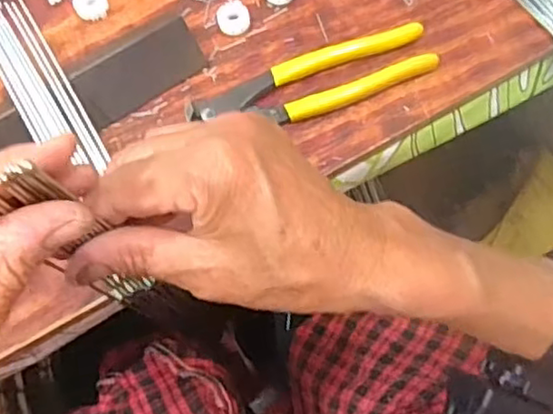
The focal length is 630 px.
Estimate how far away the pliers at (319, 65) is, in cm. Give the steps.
Edges: (187, 116), (420, 24)
Actual size across the view ≈ 16.5 cm
Apparent size = √((420 - 187)² + (116 - 24)²) = 251 px
Distance from the camera = focal length × actual size / apparent size = 630 × 16.5 / 251 = 41.4 cm
